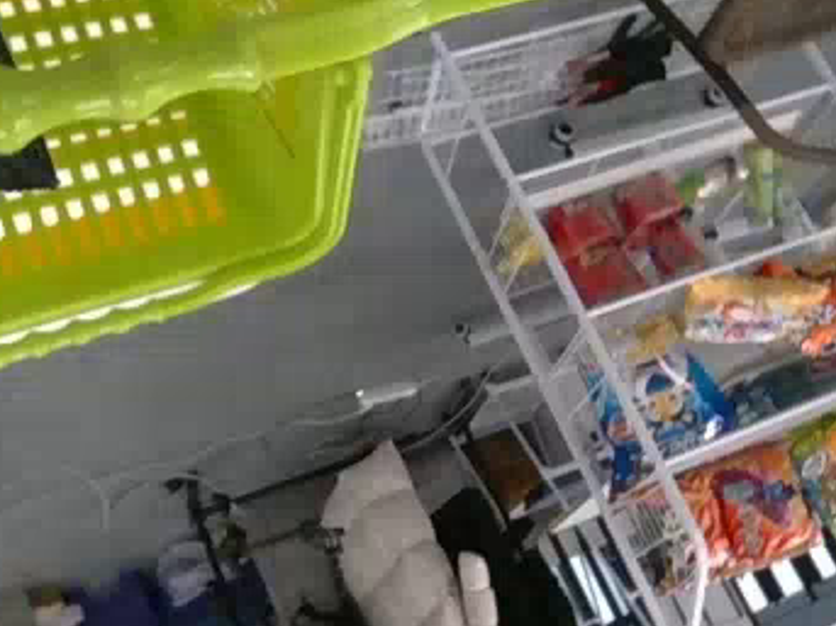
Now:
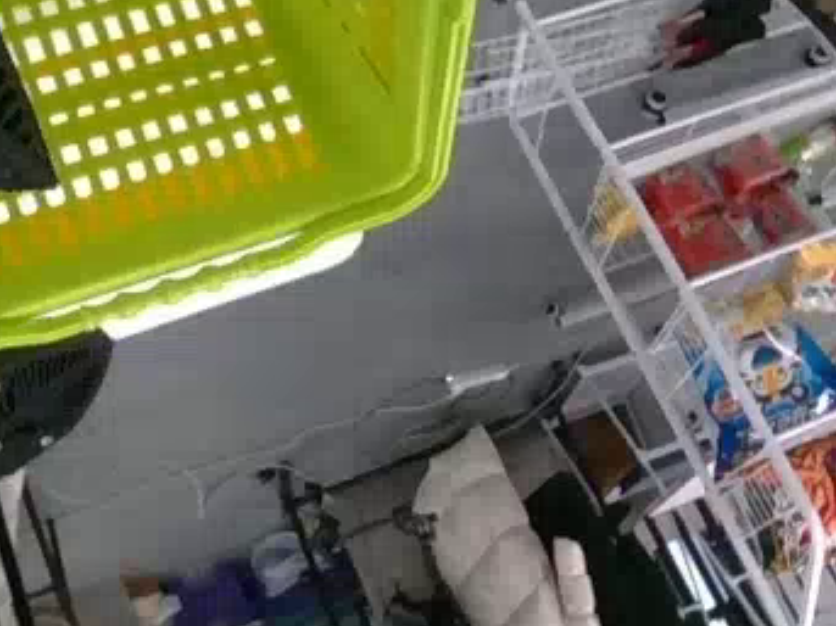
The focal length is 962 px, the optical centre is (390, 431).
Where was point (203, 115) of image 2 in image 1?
[115, 165]
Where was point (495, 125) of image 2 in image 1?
[408, 150]
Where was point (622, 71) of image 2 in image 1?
[531, 105]
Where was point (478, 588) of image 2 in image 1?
[384, 600]
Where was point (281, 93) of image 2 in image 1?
[191, 148]
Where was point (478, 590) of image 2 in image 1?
[384, 603]
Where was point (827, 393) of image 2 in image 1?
[715, 419]
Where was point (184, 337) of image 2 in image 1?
[92, 346]
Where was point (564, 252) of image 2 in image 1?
[472, 273]
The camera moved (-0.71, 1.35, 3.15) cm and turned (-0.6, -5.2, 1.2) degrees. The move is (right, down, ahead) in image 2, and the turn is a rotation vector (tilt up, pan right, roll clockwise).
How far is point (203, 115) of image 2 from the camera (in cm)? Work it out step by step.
Same point in image 1: (115, 165)
Lens distortion: small
Without the rotation = (115, 165) rotated by (0.6, 5.2, -1.2) degrees = (201, 165)
Shift in y = 165 − 115 = 50 px
Pixels from centre = 165 − 431 = -266 px
Depth = (focal length × move down − pixels from centre × move ahead) ÷ shift = (962 × 1.35 − (-266) × 3.15) ÷ 50 = (1298.7 − (-837.9)) ÷ 50 = 2136.6 ÷ 50 = 42.7 cm
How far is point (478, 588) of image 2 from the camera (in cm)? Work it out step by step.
Same point in image 1: (384, 600)
Lens distortion: small
Without the rotation = (384, 600) rotated by (0.6, 5.2, -1.2) degrees = (475, 589)
Shift in x = 475 − 478 = -3 px, too small to triangulate
Depth by eye ≈ 338.4 cm
